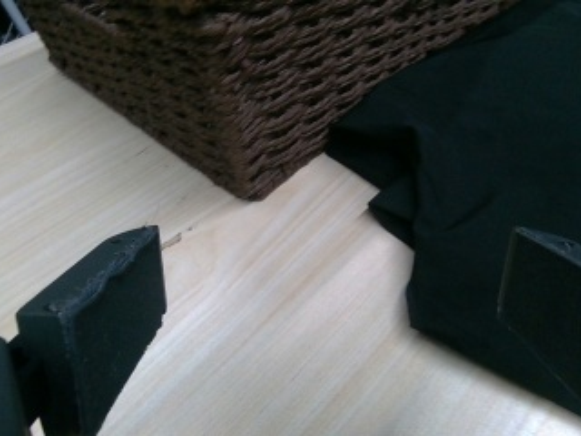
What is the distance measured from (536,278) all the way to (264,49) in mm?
139

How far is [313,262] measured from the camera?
20.1 centimetres

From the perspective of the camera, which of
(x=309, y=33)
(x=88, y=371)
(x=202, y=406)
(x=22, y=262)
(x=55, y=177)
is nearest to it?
(x=88, y=371)

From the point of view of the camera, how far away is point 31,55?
362 mm

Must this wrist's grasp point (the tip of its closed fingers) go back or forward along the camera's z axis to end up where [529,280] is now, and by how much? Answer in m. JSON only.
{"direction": "back", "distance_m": 0.029}

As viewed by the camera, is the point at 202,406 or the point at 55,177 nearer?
the point at 202,406

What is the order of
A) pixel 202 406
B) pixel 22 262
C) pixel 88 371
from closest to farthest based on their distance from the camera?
pixel 88 371
pixel 202 406
pixel 22 262

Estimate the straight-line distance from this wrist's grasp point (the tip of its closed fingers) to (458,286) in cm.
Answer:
8.5

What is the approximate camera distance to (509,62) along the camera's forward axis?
241mm

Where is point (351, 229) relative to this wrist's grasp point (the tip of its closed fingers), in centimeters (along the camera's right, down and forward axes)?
(2.1, -0.1, 9.9)

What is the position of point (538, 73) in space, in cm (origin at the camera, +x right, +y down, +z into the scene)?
(14.9, -8.7, 23.2)

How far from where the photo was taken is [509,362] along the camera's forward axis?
0.15 meters

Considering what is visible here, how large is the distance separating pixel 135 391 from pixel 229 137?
0.395 ft

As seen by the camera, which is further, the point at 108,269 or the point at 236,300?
the point at 236,300

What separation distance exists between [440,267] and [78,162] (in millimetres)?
233

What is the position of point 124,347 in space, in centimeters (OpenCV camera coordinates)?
(-3.2, 2.5, 7.7)

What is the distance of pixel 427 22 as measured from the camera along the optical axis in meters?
0.26

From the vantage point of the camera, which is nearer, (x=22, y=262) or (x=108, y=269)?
(x=108, y=269)

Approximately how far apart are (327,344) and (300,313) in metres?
0.02

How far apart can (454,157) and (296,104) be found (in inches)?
3.53

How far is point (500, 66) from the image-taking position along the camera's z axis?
0.24m

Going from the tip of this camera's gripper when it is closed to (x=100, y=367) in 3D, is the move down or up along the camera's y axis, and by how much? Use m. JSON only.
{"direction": "down", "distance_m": 0.019}

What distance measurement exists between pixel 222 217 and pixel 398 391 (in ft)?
0.41

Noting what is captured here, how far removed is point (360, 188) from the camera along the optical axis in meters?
0.23

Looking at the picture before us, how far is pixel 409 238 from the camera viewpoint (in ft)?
0.66

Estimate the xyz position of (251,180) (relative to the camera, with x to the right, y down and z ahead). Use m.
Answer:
(-0.021, -0.021, 0.218)

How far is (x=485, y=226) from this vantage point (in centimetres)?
18.2
